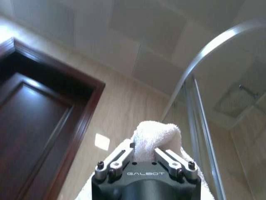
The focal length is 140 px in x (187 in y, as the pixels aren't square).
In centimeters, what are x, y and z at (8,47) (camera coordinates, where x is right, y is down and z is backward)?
(-104.1, -33.7, -111.9)

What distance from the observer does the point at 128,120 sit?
44.66 inches

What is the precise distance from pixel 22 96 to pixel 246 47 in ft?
5.999

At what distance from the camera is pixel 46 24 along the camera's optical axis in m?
1.323

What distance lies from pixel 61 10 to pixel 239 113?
1.883 metres

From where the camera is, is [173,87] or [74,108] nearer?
[74,108]

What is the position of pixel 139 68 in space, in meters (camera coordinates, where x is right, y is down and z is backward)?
(0.053, -0.252, -1.373)

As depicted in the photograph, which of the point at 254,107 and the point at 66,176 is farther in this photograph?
the point at 254,107

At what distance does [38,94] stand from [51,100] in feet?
0.347

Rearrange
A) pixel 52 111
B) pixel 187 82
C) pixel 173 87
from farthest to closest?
pixel 173 87, pixel 52 111, pixel 187 82

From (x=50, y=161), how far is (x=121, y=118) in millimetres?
538

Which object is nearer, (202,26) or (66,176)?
(66,176)

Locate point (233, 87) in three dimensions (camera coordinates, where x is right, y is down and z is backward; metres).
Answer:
(0.954, -0.104, -1.289)

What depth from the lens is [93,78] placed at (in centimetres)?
124.0

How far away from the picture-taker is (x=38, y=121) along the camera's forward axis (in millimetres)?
994

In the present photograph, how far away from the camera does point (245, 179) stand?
3.953 ft

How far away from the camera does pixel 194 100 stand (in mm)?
782

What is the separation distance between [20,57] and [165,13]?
1250 mm

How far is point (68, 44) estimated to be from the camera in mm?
1380

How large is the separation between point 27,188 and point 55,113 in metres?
0.424

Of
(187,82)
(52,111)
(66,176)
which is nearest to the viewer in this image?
(66,176)

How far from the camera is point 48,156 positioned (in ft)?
2.912

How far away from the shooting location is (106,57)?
137.6 centimetres
